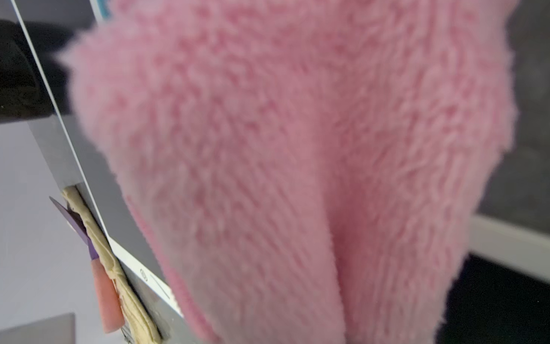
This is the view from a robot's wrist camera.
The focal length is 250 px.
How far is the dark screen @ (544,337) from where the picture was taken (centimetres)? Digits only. 5.0
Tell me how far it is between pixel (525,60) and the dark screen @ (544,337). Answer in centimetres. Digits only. 5.8
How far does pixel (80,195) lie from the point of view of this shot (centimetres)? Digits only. 38.1
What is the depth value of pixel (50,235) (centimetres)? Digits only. 53.6
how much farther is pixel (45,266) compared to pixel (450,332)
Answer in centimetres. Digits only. 46.4
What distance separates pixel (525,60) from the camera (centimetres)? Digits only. 4.3
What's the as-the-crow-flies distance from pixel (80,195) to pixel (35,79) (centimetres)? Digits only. 15.3
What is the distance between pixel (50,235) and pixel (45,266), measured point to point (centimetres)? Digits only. 5.8
